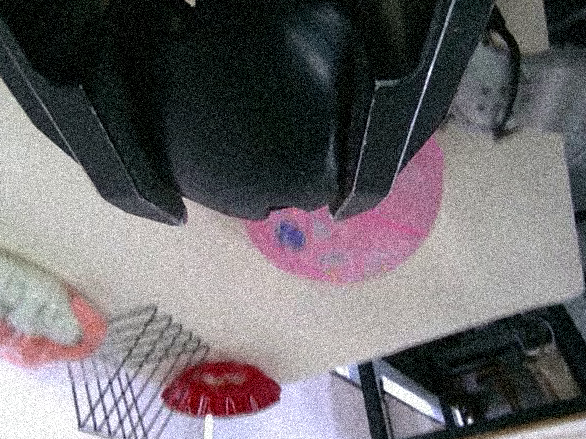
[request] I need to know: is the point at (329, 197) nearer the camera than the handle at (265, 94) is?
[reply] No.
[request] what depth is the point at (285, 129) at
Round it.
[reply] 7 cm.
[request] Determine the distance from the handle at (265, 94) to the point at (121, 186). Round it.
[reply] 3 cm.
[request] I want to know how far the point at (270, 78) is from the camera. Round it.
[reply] 6 cm.
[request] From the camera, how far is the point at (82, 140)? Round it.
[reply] 6 cm.
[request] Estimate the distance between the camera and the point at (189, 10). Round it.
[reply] 6 cm.
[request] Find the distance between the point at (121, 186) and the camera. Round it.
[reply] 7 cm.
